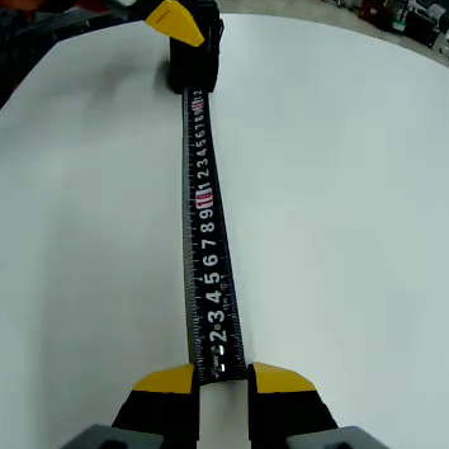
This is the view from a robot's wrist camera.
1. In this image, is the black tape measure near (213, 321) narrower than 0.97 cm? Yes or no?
no
